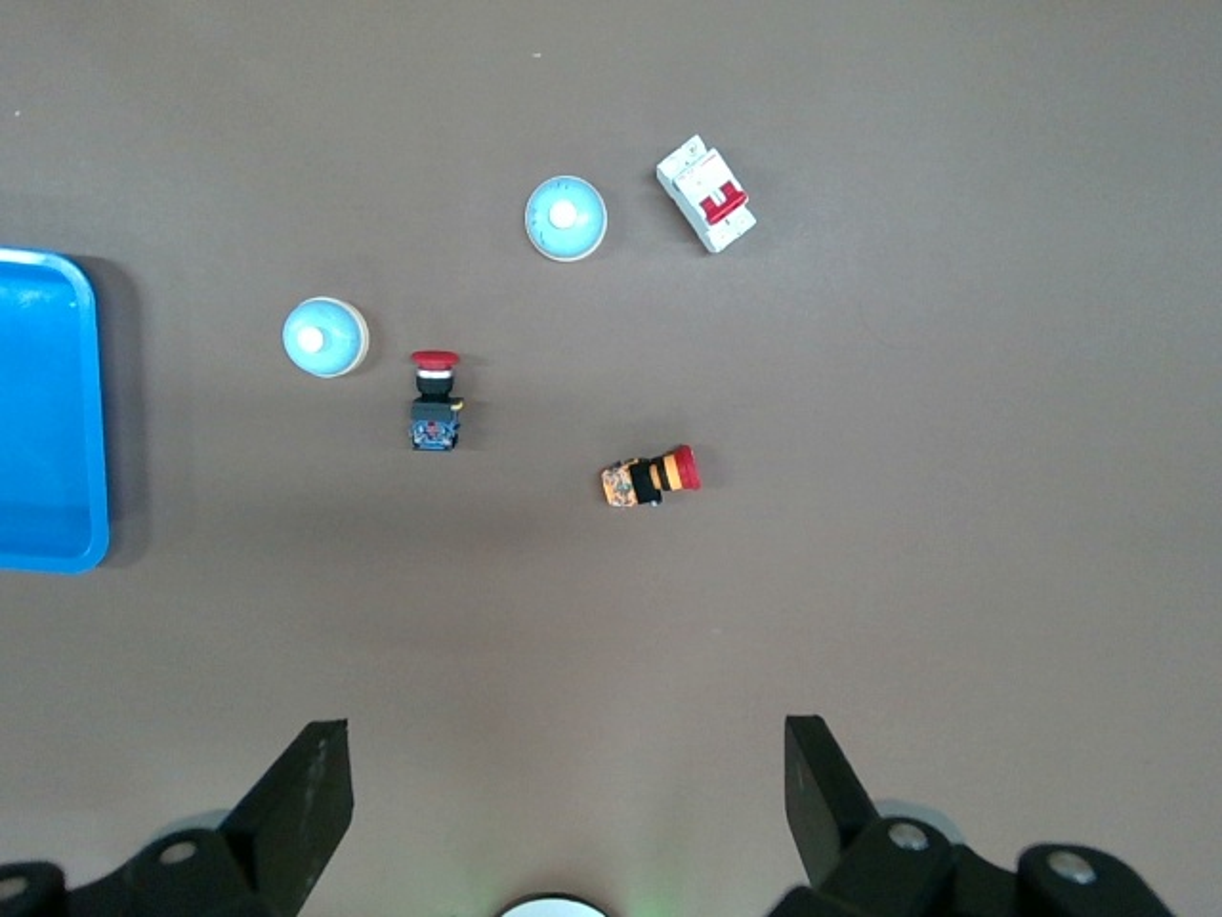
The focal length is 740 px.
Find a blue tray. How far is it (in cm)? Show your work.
Location: (52, 447)
Endpoints: (54, 255), (54, 572)
Apparent size = 572 − 255 = 317 px
Physical size ≈ 25.9 cm
Distance from the camera = focal length × physical size / apparent size = 740 × 25.9 / 317 = 60.5 cm
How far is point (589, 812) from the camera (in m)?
0.70
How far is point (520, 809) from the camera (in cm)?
69.9
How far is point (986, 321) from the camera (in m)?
0.60
